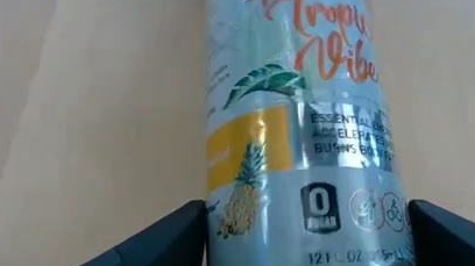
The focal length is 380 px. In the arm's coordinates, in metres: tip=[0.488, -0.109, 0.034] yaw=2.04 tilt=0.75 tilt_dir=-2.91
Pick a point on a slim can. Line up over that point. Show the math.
Slim can: at (311, 254)
Going straight down, the gripper lands at: (301, 215)
Gap right in the image ≈ -0.006 m (as if seen from straight overhead; perspective puts the point's pixel right of the landing spot)
Gap up in the image ≈ -0.014 m
Image right, in the arm's axes = (cos(yaw), sin(yaw)) = (cos(2.04), sin(2.04)) = (-0.452, 0.892)
Image up, in the arm's axes = (-sin(yaw), cos(yaw)) = (-0.892, -0.452)
Move = gap right * image right + gap up * image up = -0.006 * (-0.452, 0.892) + (-0.014) * (-0.892, -0.452) = (0.015, 0.001) m
Target = tip + move = (0.488, -0.109) + (0.015, 0.001) = (0.503, -0.108) m
Length of the move = sqrt(0.015^2 + 0.001^2) = 0.015 m
Already lined up (within 0.02 m)? 0.015 < 0.02, so yes
